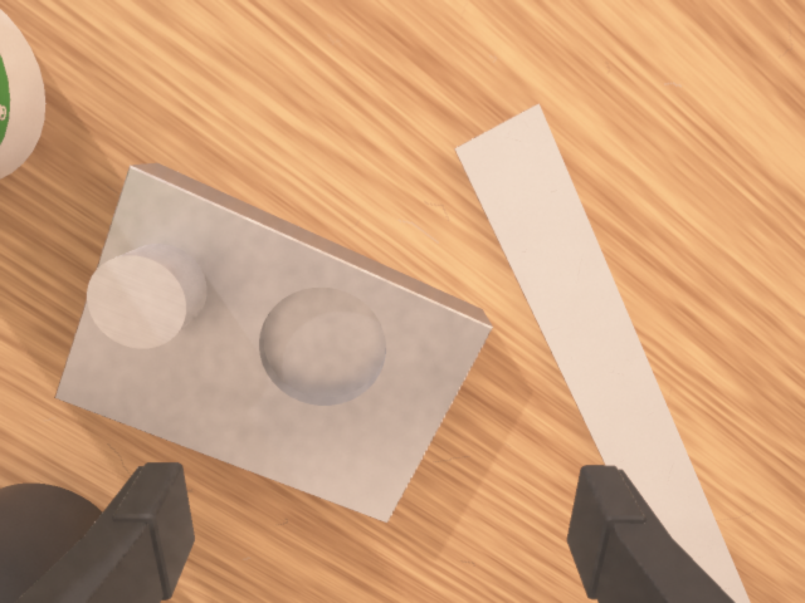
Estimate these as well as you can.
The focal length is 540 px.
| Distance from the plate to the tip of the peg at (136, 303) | 16 millimetres |
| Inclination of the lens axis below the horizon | 74 deg |
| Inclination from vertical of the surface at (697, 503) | 90 deg |
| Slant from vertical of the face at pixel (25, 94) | 0 deg |
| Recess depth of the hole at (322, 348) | 5 millimetres |
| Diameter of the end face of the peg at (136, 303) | 24 millimetres |
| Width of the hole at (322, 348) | 36 millimetres |
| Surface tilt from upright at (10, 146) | 0 deg |
